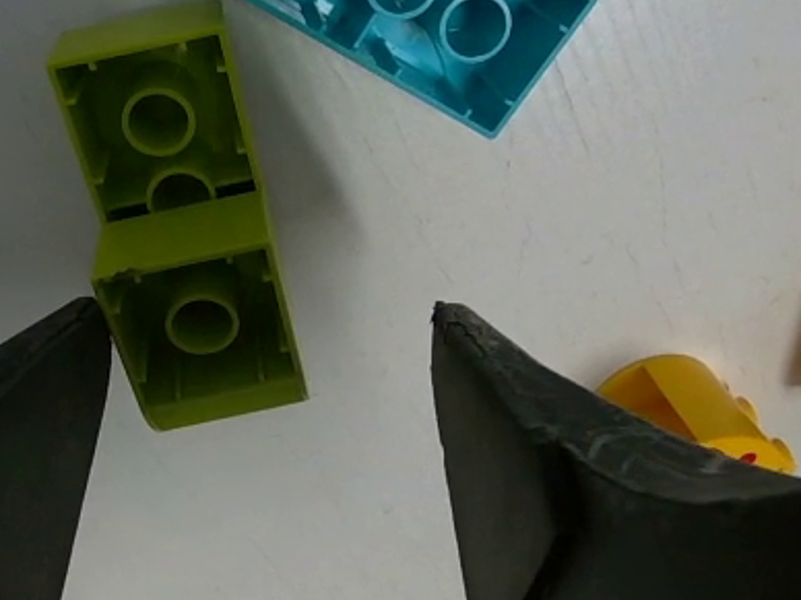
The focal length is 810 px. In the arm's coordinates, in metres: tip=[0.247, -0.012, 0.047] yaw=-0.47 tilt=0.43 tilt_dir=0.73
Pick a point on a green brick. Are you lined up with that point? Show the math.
Green brick: at (184, 281)
Where the gripper would land: (261, 294)
Error right in the image ~ -0.015 m
Error up in the image ~ 0.006 m
Image right, in the arm's axes = (cos(yaw), sin(yaw)) = (cos(-0.47), sin(-0.47)) = (0.892, -0.453)
Image up, in the arm's axes = (-sin(yaw), cos(yaw)) = (0.453, 0.892)
Move = error right * image right + error up * image up = -0.015 * (0.892, -0.453) + 0.006 * (0.453, 0.892) = (-0.011, 0.012) m
New position = tip + move = (0.247, -0.012) + (-0.011, 0.012) = (0.236, 0.000) m
Length of the move = sqrt((-0.011)**2 + 0.012**2) = 0.016 m
Lined up (within 0.02 m)? 0.016 < 0.02, so yes
